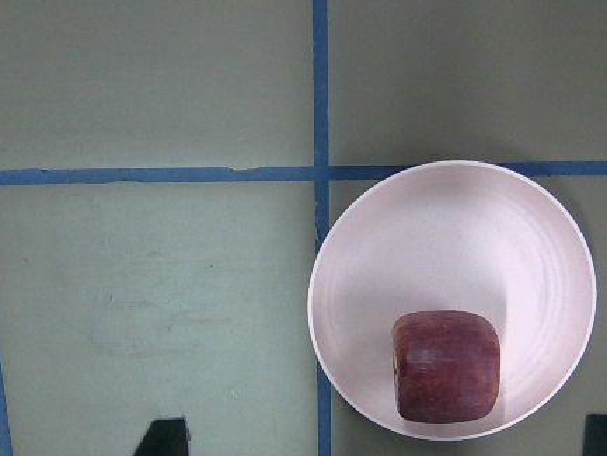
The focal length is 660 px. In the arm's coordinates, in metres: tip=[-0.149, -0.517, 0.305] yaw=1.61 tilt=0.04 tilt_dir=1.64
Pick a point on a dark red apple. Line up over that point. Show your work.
Dark red apple: pixel (445, 350)
Spot straight below the gripper: (344, 243)
Offset right in the image ≈ 0.059 m
Offset up in the image ≈ -0.058 m
Image right, in the arm's axes = (cos(yaw), sin(yaw)) = (cos(1.61), sin(1.61)) = (-0.039, 0.999)
Image up, in the arm's axes = (-sin(yaw), cos(yaw)) = (-0.999, -0.039)
Move = offset right × image right + offset up × image up = 0.059 × (-0.039, 0.999) + (-0.058) × (-0.999, -0.039) = (0.056, 0.061) m
New position = tip + move = (-0.149, -0.517) + (0.056, 0.061) = (-0.093, -0.456) m
Distance to move = √(0.056² + 0.061²) = 0.083 m
Already lined up (within 0.02 m)? 0.083 ≥ 0.02, so no
